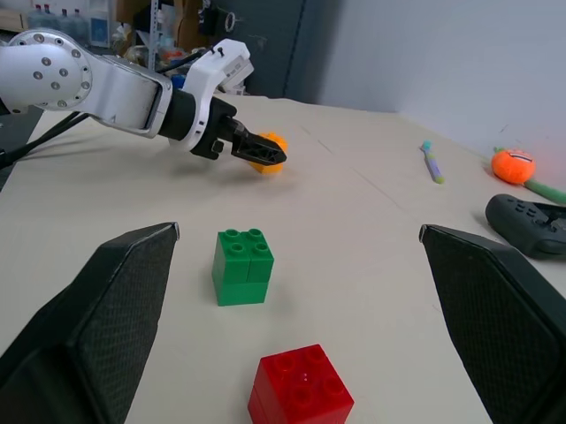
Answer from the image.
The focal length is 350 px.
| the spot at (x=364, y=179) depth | 48.5 cm |
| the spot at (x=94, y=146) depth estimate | 39.8 cm |
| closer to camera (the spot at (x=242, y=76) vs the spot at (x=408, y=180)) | the spot at (x=242, y=76) |
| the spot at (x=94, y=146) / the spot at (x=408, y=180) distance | 42.3 cm |
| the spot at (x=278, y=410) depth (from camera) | 14.6 cm |
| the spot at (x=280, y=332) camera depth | 22.5 cm |
